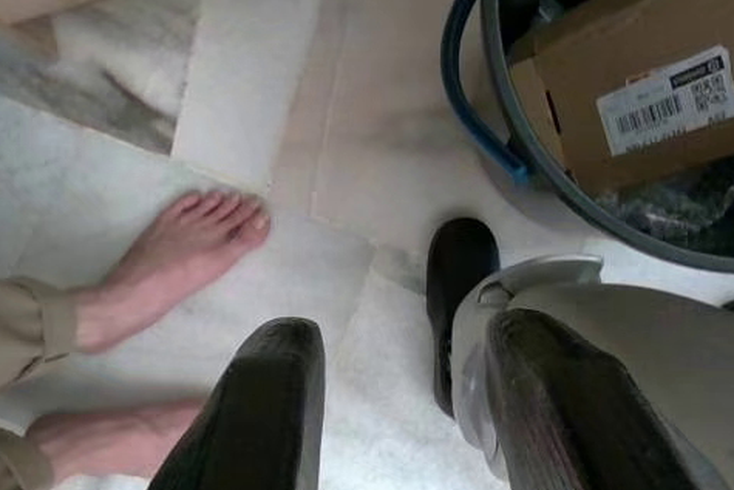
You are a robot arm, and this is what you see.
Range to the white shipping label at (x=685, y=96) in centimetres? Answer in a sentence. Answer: The white shipping label at (x=685, y=96) sits about 44.9 cm away.
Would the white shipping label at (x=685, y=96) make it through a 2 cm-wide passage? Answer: Nope
